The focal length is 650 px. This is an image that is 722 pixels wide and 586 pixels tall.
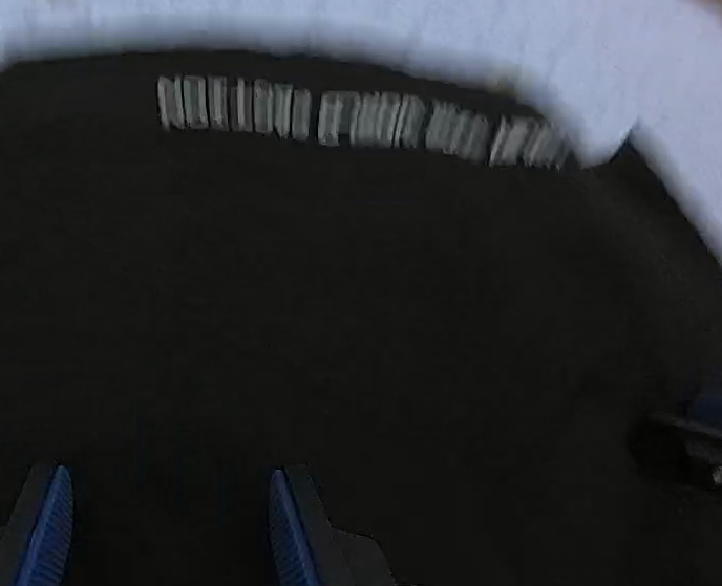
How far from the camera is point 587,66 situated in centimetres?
56.9

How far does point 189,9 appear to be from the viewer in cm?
36.0

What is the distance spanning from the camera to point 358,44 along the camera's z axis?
412mm

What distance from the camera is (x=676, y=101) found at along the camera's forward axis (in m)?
0.650

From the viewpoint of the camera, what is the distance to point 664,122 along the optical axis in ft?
1.955

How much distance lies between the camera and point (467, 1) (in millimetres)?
527

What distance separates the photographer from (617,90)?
1.884ft

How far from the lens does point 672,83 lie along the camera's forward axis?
676 mm
